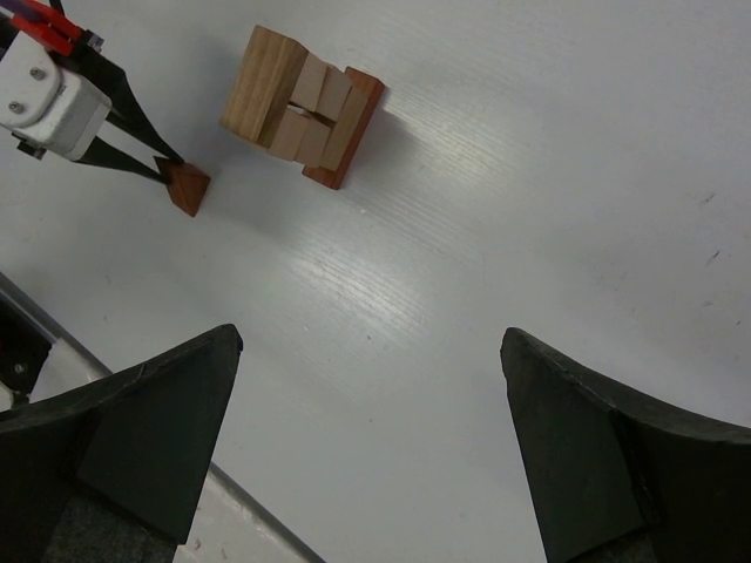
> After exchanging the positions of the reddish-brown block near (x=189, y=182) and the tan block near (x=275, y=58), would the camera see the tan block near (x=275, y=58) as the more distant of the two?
yes
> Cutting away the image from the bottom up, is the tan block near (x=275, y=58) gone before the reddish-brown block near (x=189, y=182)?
no
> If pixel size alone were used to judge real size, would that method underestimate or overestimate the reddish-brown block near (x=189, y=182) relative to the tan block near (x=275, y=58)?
underestimate
